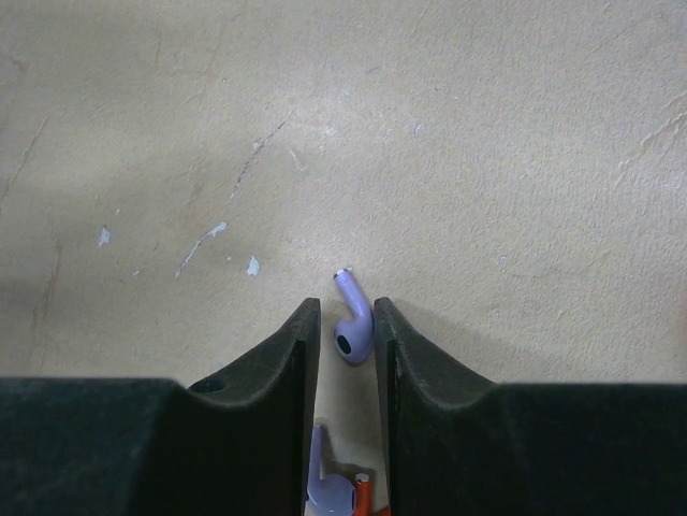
Operator: Tell me: the spot at (x=267, y=113) or the spot at (x=637, y=168), which is nearer the camera?
Robot: Measured from the camera, the closer of the spot at (x=267, y=113) and the spot at (x=637, y=168) is the spot at (x=637, y=168).
Operator: Tell me: the spot at (x=605, y=24) or the spot at (x=482, y=454), which is nearer the camera?
Robot: Measured from the camera, the closer of the spot at (x=605, y=24) and the spot at (x=482, y=454) is the spot at (x=482, y=454).
Operator: Tell me how far into the scene the spot at (x=493, y=353) sits, measured from the camera. Report lengths in inches.
Robot: The distance between the camera and the spot at (x=493, y=353) comes out to 5.7 inches.
Operator: Depth estimate for the spot at (x=443, y=85), please. Report lengths in inches.
Robot: The spot at (x=443, y=85) appears at a camera distance of 6.0 inches.
